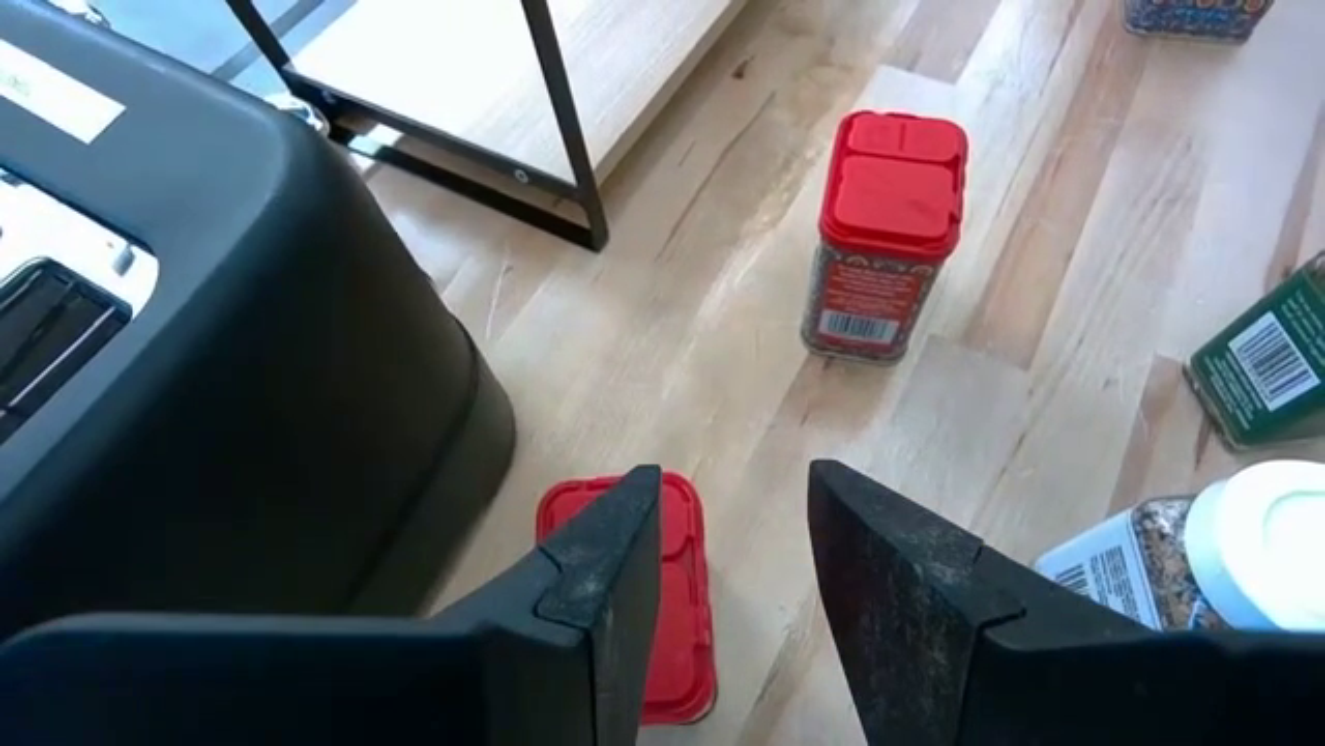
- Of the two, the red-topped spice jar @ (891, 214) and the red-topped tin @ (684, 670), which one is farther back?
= red-topped spice jar
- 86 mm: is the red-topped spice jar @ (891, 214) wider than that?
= nope
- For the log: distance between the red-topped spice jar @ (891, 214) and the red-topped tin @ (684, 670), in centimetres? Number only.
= 16.4
